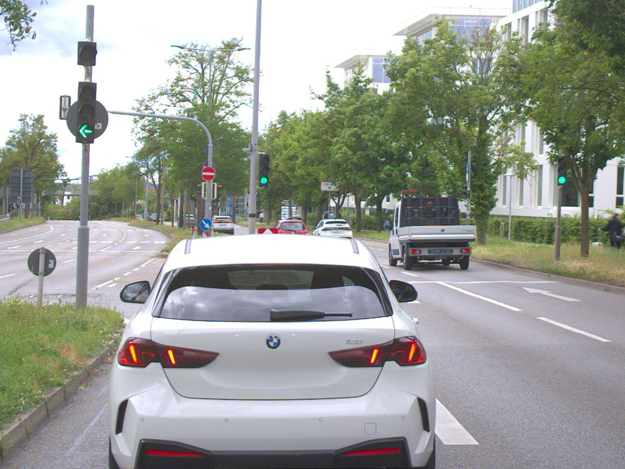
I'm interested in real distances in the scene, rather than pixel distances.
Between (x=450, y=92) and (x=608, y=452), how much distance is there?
50.8 meters

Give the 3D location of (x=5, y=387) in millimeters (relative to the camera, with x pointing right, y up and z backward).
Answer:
(-2297, -1136, -10016)

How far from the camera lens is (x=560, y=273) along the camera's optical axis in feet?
117

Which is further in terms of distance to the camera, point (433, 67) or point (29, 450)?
point (433, 67)

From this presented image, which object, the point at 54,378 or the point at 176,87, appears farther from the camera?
the point at 176,87

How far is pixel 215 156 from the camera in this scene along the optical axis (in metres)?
61.1

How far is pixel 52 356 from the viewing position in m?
12.4

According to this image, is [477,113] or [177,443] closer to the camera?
[177,443]

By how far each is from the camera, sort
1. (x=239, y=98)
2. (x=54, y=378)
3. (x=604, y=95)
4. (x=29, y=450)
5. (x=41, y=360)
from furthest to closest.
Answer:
1. (x=239, y=98)
2. (x=604, y=95)
3. (x=41, y=360)
4. (x=54, y=378)
5. (x=29, y=450)

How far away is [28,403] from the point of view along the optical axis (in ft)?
32.7

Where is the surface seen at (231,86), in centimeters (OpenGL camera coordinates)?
(-439, 793, -7228)

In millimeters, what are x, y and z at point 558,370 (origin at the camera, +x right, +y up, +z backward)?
(2646, -1454, -14440)

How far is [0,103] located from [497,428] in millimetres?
46619

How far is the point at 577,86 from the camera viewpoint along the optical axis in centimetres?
3521

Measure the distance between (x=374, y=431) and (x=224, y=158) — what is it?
54.6m

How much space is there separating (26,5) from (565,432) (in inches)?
225

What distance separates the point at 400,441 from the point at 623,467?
2.61m

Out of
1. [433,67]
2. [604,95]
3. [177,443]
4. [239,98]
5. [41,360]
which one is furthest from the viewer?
[239,98]

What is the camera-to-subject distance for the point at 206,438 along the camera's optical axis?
6.51 metres

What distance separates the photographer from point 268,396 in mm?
6586

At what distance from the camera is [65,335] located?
1463 cm

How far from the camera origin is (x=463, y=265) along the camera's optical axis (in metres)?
40.3

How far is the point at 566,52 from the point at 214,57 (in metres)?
40.8
